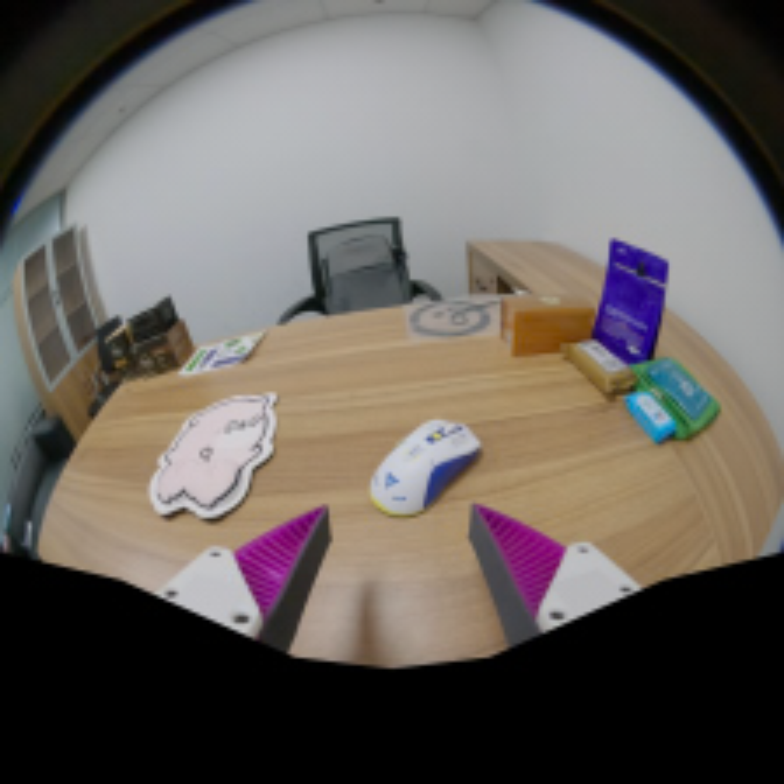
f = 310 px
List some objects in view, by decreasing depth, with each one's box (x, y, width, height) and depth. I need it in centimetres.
1. black office chair: [280, 217, 161, 109], 114.2 cm
2. brown cardboard box: [130, 318, 62, 60], 57.4 cm
3. brown cardboard box: [500, 294, 95, 63], 41.4 cm
4. purple pouch: [592, 238, 76, 126], 35.4 cm
5. pink cartoon mouse pad: [150, 392, 126, 126], 31.9 cm
6. white computer mouse: [371, 420, 109, 94], 27.1 cm

